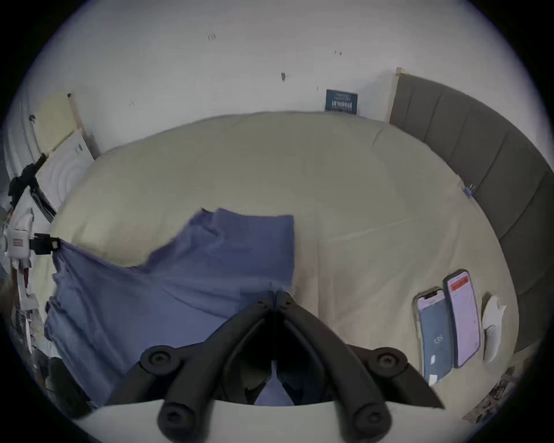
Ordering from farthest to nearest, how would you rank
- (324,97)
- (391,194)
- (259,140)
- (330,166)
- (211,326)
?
(324,97) > (259,140) > (330,166) > (391,194) > (211,326)

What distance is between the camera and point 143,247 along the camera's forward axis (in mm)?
219

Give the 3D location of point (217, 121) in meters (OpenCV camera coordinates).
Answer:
(-0.283, -0.474, 0.649)

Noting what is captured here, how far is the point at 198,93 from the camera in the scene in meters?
0.64

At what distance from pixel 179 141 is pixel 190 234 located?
0.53m

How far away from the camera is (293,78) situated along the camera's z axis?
607 mm

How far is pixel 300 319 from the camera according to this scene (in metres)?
0.07

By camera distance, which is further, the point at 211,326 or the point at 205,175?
the point at 205,175

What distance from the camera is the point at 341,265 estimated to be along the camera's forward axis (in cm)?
19.6

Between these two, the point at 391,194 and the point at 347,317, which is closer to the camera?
the point at 347,317

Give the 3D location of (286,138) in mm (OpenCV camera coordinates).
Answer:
(27, -246, 440)

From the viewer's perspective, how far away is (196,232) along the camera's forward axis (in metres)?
0.20

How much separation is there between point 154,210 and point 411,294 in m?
0.46

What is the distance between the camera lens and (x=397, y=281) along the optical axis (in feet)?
0.57

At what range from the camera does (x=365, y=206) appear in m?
0.25

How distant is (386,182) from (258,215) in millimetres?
273

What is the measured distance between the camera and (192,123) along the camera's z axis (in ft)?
2.33

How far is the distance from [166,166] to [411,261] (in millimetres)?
598

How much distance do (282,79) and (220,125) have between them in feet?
1.31

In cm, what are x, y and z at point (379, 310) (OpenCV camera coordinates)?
(12.4, 10.8, 15.5)

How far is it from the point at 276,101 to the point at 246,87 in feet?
0.57

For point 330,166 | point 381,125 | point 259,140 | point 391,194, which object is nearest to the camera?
point 391,194
